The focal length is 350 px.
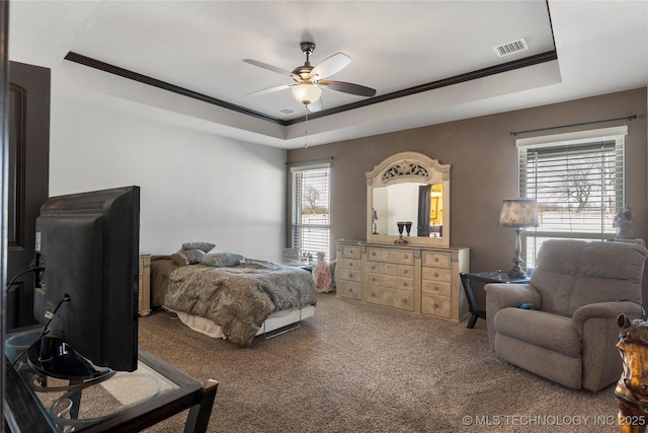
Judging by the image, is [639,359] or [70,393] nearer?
[70,393]

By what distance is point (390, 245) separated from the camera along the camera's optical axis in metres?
4.89

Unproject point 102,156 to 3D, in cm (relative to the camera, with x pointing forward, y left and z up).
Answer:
(438, 274, 74)

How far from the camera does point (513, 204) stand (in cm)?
375

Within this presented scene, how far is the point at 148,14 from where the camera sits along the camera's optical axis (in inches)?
110

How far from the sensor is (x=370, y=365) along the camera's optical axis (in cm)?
297

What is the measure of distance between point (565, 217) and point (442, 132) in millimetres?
1793

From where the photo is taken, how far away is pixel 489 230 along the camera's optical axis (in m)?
4.40

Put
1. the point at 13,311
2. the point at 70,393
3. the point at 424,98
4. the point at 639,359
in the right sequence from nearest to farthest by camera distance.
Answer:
1. the point at 70,393
2. the point at 639,359
3. the point at 13,311
4. the point at 424,98

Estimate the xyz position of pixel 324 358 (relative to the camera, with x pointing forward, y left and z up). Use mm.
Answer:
(3125, -4, -1251)

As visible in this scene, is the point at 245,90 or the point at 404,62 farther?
the point at 245,90

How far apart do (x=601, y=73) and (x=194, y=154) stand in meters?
4.90

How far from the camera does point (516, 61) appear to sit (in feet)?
11.6

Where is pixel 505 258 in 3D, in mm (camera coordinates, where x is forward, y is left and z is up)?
(4270, -2191, -500)

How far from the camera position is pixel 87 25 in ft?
8.41

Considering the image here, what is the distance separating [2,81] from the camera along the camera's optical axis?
33 centimetres

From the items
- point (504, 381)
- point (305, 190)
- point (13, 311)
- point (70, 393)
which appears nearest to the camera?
point (70, 393)

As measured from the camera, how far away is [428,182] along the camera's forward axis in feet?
16.1

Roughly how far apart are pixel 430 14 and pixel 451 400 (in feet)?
9.31

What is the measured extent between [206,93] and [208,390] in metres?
4.31

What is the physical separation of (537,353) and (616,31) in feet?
7.68

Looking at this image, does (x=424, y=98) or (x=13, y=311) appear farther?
(x=424, y=98)

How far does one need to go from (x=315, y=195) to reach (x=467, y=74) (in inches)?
129
